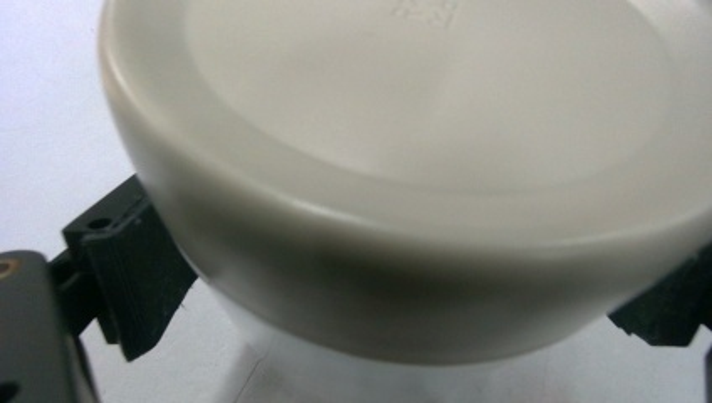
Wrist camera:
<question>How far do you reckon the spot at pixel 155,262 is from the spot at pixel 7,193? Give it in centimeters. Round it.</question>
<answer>Around 14 centimeters, point to point.</answer>
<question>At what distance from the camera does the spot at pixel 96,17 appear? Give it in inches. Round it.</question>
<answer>It's roughly 9 inches from the lens.</answer>
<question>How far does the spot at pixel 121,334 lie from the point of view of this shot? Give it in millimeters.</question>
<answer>The depth is 70 millimeters.</answer>
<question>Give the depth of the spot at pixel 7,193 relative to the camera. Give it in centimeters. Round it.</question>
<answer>16 centimeters, roughly.</answer>
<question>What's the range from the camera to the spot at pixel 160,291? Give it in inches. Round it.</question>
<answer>It's about 3 inches away.</answer>
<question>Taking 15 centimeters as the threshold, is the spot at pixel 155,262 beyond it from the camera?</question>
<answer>No</answer>
